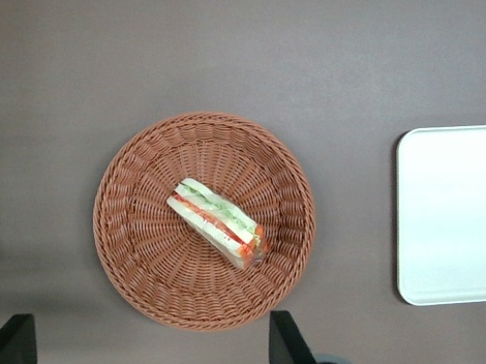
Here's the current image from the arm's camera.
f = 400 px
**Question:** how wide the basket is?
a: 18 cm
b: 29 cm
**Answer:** b

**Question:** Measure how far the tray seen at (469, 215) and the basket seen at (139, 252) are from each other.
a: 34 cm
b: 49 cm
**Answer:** b

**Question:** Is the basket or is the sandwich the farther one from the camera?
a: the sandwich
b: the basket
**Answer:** b

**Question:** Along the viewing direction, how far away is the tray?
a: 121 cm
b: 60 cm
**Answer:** b

